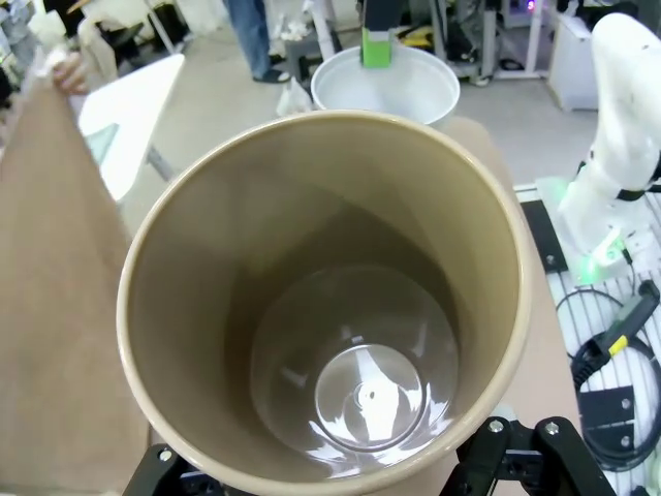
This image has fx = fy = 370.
The spot at column 529, row 129 appears at a camera distance of 1750 mm.
Looking at the spot at column 226, row 38 and the spot at column 375, row 109, the one further back is the spot at column 226, row 38.
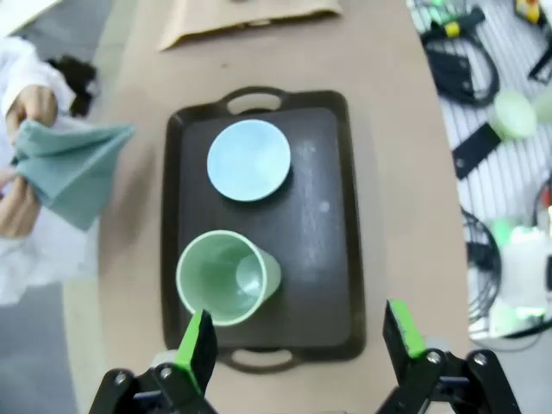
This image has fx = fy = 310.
The spot at column 175, row 44 appears at a camera distance of 549 mm.
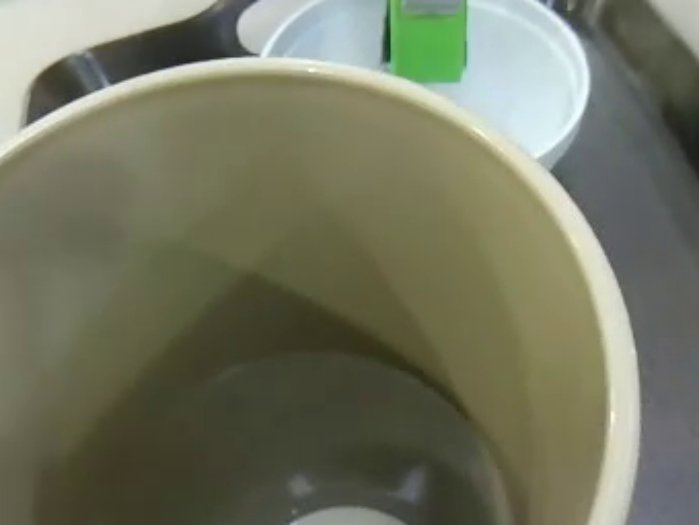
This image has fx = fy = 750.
The spot at column 531, row 58 appears at a camera distance of 265 mm.
